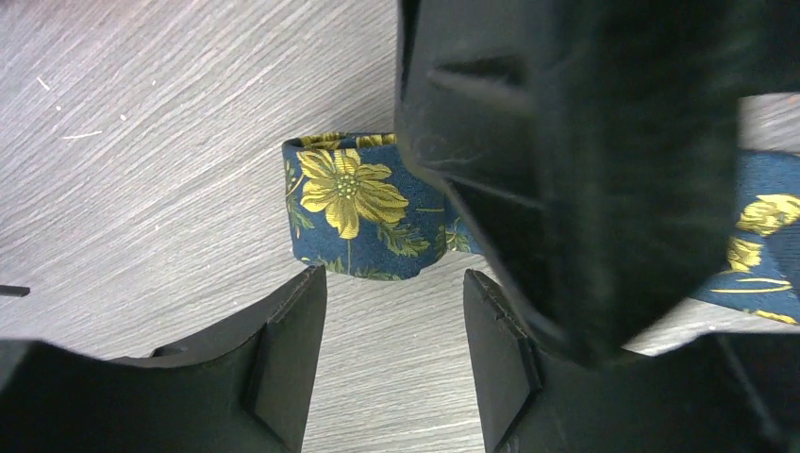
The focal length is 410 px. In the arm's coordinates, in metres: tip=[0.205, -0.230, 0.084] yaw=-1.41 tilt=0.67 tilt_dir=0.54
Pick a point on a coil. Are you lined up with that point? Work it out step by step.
Coil: pixel (363, 212)
Where the gripper would land if lowered straight down: (400, 269)
Gap right in the image ~ -0.014 m
Gap up in the image ~ 0.022 m
Image right, in the arm's axes = (cos(yaw), sin(yaw)) = (cos(-1.41), sin(-1.41)) = (0.160, -0.987)
Image up, in the arm's axes = (-sin(yaw), cos(yaw)) = (0.987, 0.160)
Move = gap right * image right + gap up * image up = -0.014 * (0.160, -0.987) + 0.022 * (0.987, 0.160) = (0.019, 0.017) m
Target = tip + move = (0.205, -0.230) + (0.019, 0.017) = (0.224, -0.213) m
Length of the move = sqrt(0.019**2 + 0.017**2) = 0.025 m
Lined up (within 0.02 m)? 0.025 >= 0.02, so no
